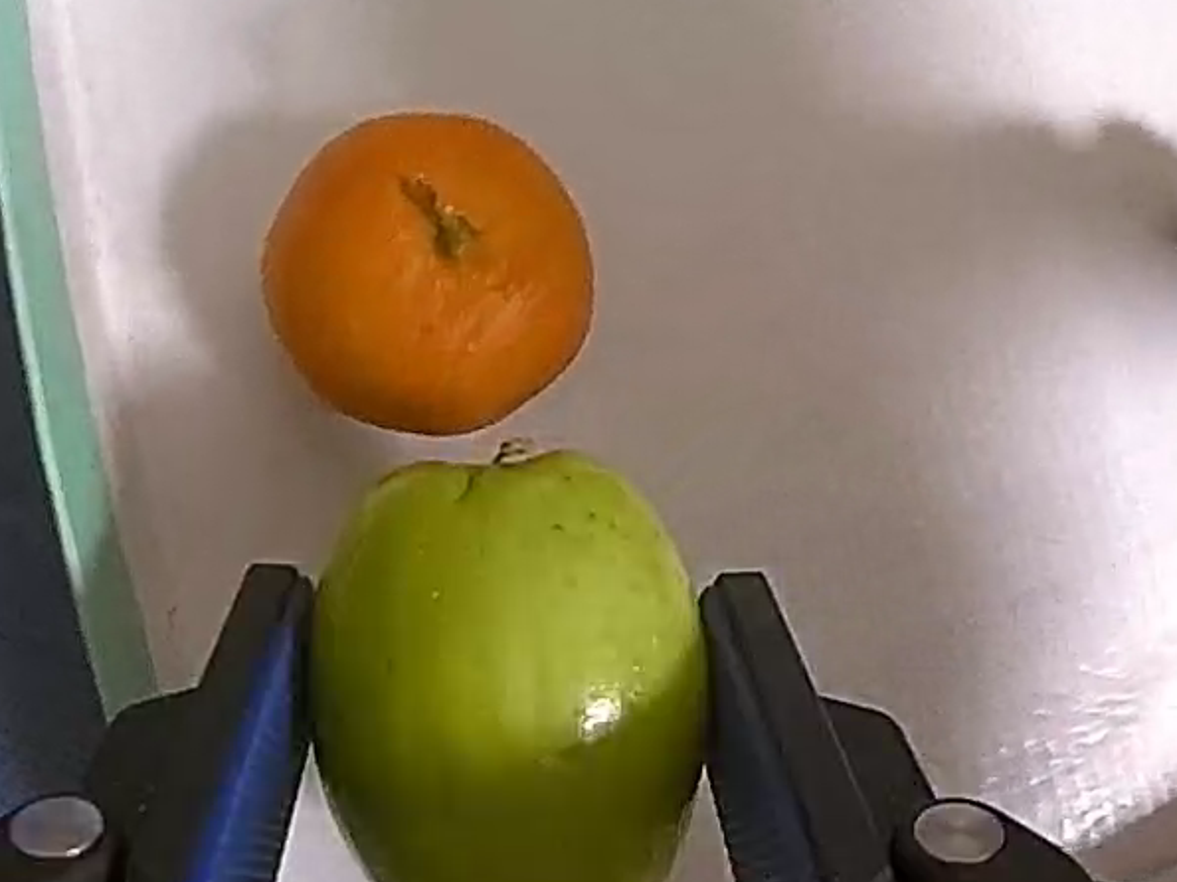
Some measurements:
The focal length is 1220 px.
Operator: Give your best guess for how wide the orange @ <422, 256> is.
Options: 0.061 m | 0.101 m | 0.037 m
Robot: 0.037 m
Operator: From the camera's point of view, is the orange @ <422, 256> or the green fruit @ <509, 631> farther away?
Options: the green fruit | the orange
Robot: the orange
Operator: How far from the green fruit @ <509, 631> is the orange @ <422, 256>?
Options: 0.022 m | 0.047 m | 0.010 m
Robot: 0.047 m
